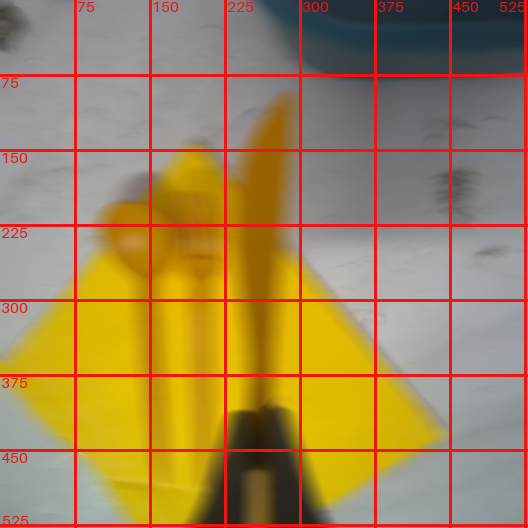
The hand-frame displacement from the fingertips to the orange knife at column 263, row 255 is zero inches right, two inches up and zero inches forward.
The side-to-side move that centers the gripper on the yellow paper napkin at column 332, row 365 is two inches right.
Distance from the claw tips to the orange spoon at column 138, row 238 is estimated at four inches.
